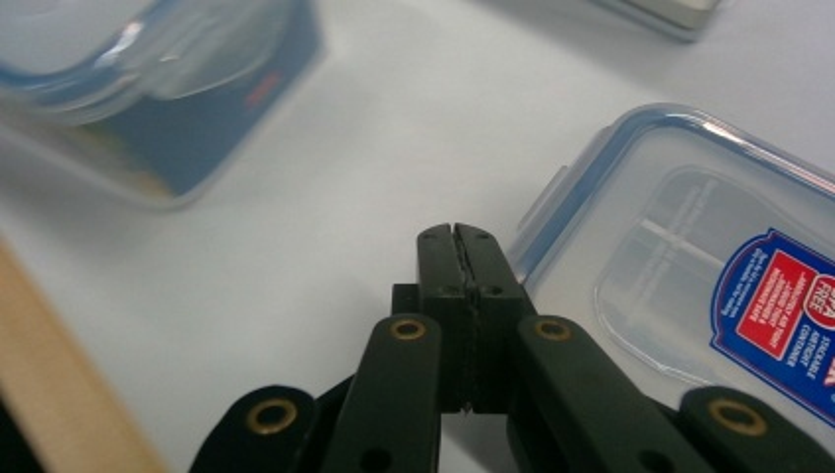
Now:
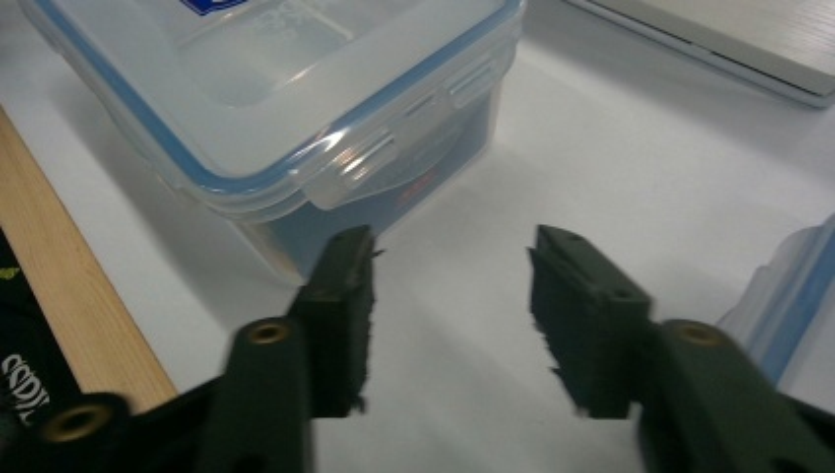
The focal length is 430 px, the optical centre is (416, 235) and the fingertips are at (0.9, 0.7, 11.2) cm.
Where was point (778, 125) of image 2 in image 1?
[647, 55]
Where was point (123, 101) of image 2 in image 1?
out of view
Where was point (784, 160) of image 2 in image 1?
[651, 87]
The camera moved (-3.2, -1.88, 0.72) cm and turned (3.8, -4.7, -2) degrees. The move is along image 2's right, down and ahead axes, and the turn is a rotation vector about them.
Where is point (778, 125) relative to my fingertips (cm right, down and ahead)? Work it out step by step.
In image 1: (647, 55)
Lens distortion: small
With the camera's turn undone = (647, 55) rotated by (-3.8, 4.7, 2) degrees = (694, 89)
Disparity in x = 694 − 778 = -84 px
Pixels from centre = 694 − 416 = 278 px
Depth = (focal length × move right − pixels from centre × move ahead) ÷ disparity = (430 × (-3.2) − 278 × 0.72) ÷ (-84) = (-1376 − 200.16) ÷ (-84) = -1576.16 ÷ (-84) = 18.8 cm
Right of the camera ≈ 16.0 cm
Down from the camera ≈ -4.9 cm
From the fingertips = (right, down, depth) − fingertips = (16.0, -4.9, 18.8) − (0.9, 0.7, 11.2) = (15.1, -5.6, 7.6) cm
Between the fingers? no
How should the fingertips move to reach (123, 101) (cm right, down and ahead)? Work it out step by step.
In image 1: out of view, so can't triangulate
Depth ≈ 12.9 cm
Right of the camera = (x − centre x) × depth ÷ focal length = (123 − 416) × 12.9 ÷ 430 = -8.8 cm
Down from the camera = (y − centre y) × depth ÷ focal length = (101 − 235) × 12.9 ÷ 430 = -4.0 cm
From the fingertips = (right, down, depth) − fingertips = (-8.8, -4.0, 12.9) − (0.9, 0.7, 11.2) = (-9.7, -4.7, 1.7) cm
Between the fingers? no
